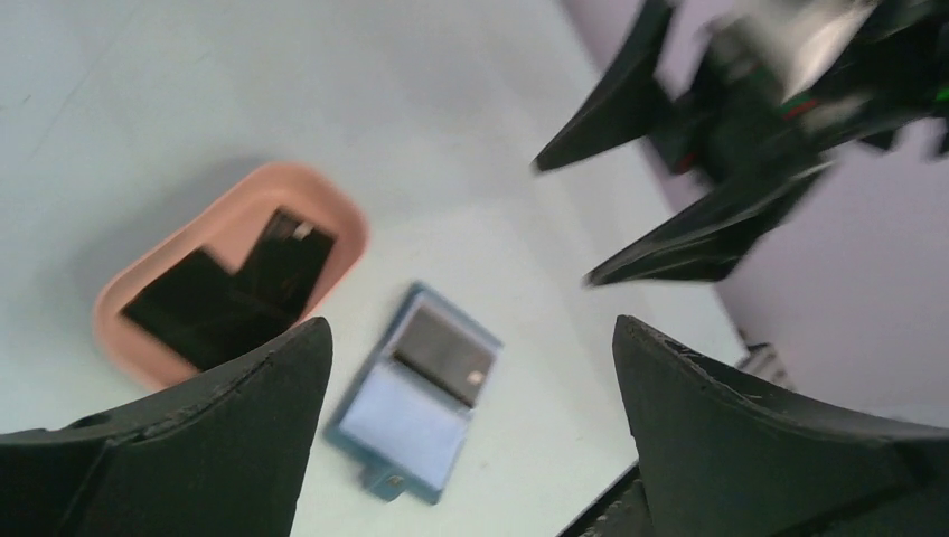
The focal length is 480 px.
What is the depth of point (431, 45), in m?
0.584
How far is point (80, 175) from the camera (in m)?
0.327
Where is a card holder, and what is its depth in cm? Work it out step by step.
Location: (416, 403)
Endpoints: (365, 489), (470, 317)
Apparent span = sqrt((470 - 365)^2 + (489 - 317)^2) = 202 px
Physical span: about 16.9 cm
Distance = focal length * physical span / apparent span = 480 * 16.9 / 202 = 40.2 cm
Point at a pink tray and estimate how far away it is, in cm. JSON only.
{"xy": [346, 212], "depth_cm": 39.3}
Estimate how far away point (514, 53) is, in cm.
67.9
